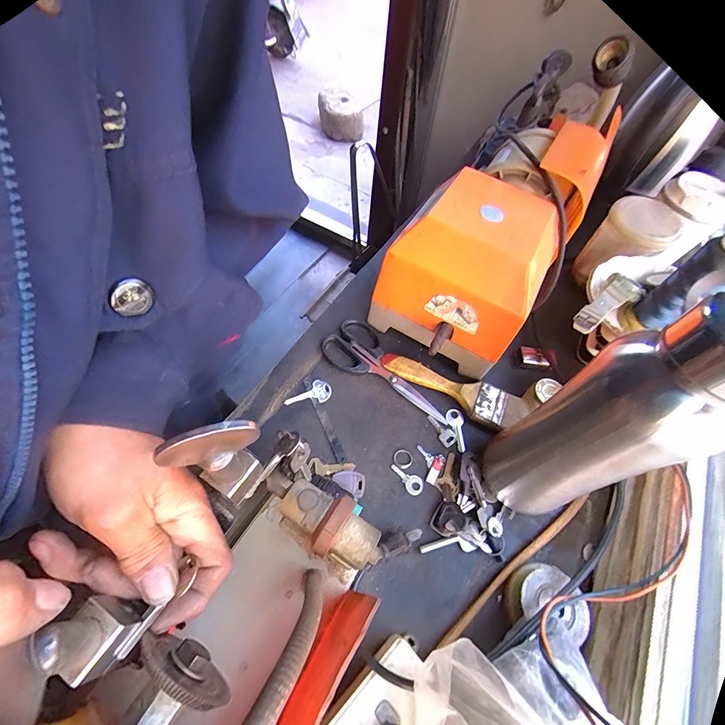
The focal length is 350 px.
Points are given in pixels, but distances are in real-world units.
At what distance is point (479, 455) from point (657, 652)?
0.19 metres

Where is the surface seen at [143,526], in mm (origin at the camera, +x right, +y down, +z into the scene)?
(-119, 90, 193)

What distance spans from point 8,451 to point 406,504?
0.30m

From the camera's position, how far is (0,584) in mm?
122

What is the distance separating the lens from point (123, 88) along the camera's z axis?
12.9 cm

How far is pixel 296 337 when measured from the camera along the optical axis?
53.41 inches

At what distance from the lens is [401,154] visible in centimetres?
110.2

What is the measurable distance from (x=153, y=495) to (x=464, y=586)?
276 millimetres

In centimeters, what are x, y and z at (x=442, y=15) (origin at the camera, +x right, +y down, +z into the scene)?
(19.2, -83.4, 84.9)

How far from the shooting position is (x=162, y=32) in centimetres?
12.8

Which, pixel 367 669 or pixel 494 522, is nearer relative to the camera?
pixel 367 669

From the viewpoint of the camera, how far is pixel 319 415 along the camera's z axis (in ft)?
1.27

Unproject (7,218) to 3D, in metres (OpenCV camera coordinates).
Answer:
(-0.105, -0.043, 0.104)

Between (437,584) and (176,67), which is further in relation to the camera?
(437,584)

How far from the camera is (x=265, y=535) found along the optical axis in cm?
28.9

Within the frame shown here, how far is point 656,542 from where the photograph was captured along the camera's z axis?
0.985 ft

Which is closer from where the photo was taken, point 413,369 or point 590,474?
point 590,474

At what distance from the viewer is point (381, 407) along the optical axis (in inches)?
15.85

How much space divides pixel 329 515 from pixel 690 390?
215 millimetres

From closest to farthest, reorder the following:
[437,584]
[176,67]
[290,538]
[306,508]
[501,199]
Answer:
[176,67] < [306,508] < [290,538] < [437,584] < [501,199]

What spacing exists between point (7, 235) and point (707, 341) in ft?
0.97

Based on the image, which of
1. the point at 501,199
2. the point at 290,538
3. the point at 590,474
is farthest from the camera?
the point at 501,199

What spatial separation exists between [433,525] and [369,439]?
4.11 inches
